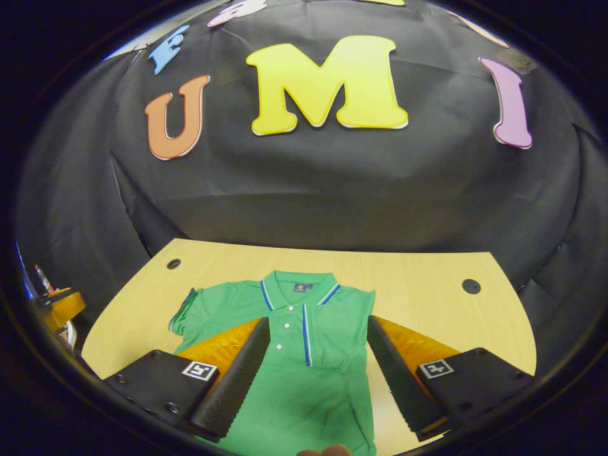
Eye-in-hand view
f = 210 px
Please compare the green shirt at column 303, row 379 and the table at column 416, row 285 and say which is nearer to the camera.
green shirt
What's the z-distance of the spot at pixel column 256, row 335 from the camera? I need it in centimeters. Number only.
11.3
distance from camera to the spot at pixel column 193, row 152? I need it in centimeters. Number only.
49.1
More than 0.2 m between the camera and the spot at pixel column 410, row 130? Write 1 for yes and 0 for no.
1
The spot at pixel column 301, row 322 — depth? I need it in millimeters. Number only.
349
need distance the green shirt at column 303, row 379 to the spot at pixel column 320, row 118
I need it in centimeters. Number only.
55.7
